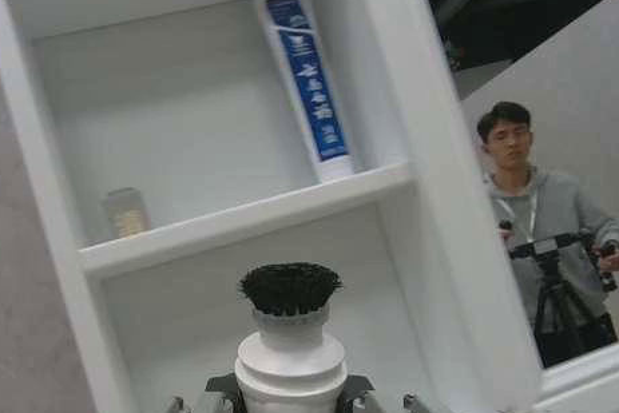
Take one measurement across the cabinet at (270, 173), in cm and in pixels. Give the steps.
Actual size: about 29.4 cm
Edges: (48, 237), (460, 119)
Apparent size = sqrt((460 - 48)^2 + (237 - 119)^2) = 429 px
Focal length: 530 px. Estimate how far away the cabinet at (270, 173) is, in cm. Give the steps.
Distance from the camera = focal length * actual size / apparent size = 530 * 29.4 / 429 = 36.3 cm
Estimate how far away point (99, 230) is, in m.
0.419
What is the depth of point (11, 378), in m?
0.419
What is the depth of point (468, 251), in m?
0.371
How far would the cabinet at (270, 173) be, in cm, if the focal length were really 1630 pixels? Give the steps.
Distance from the camera = focal length * actual size / apparent size = 1630 * 29.4 / 429 = 111.7 cm
